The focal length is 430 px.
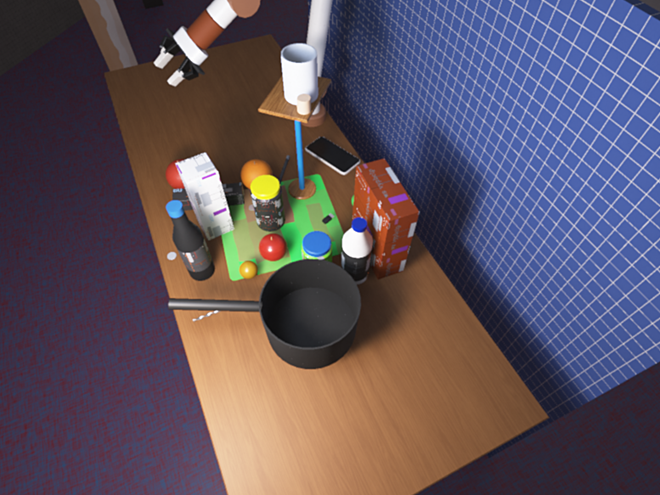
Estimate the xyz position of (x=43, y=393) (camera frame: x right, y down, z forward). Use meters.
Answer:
(-1.097, 0.560, 1.662)

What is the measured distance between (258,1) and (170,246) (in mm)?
589

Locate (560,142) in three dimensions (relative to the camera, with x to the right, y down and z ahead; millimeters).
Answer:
(419, -191, 783)

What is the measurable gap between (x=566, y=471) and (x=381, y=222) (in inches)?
50.76

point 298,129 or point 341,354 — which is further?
point 298,129

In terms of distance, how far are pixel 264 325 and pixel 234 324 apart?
0.502ft

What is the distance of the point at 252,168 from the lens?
110.9 cm

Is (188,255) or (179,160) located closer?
(188,255)

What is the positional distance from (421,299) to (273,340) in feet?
1.171

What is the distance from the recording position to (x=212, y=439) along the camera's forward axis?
0.808m

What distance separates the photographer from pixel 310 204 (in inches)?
44.89

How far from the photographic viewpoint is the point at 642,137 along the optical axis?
0.644 metres

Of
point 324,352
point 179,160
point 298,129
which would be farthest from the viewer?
point 179,160

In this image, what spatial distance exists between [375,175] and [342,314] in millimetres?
310

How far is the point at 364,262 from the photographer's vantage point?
3.067ft

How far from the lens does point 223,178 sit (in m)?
1.193

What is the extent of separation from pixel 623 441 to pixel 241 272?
1.556m

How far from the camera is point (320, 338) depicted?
921 millimetres

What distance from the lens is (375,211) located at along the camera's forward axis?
884 mm

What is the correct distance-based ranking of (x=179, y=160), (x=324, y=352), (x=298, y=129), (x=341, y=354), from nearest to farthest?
1. (x=324, y=352)
2. (x=341, y=354)
3. (x=298, y=129)
4. (x=179, y=160)

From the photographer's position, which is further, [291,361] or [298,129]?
[298,129]

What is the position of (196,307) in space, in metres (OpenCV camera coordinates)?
(-0.252, 0.114, 0.820)

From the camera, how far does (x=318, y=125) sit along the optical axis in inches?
51.81
